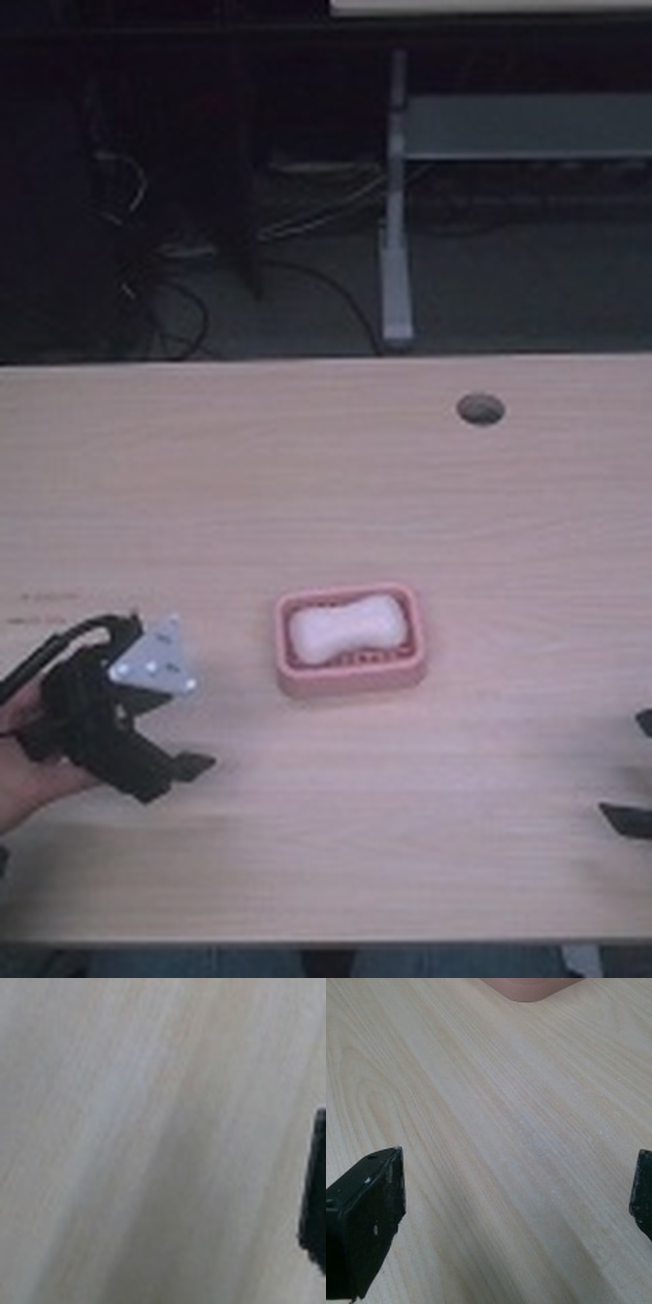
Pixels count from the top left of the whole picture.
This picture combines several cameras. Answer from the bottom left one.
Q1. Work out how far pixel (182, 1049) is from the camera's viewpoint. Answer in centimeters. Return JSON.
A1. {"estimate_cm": 16.1}

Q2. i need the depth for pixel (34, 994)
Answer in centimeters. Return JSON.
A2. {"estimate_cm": 16.1}

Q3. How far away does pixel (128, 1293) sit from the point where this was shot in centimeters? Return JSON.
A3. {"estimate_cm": 15.0}

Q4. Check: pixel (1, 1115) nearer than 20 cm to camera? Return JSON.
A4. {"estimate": true}

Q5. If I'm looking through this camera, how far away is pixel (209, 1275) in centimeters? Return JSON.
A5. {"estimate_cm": 15.2}

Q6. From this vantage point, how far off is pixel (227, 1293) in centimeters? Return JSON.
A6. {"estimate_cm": 15.2}

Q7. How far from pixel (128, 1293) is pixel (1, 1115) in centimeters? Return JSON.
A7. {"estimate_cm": 5.1}

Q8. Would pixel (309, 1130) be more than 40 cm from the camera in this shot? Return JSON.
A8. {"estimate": false}

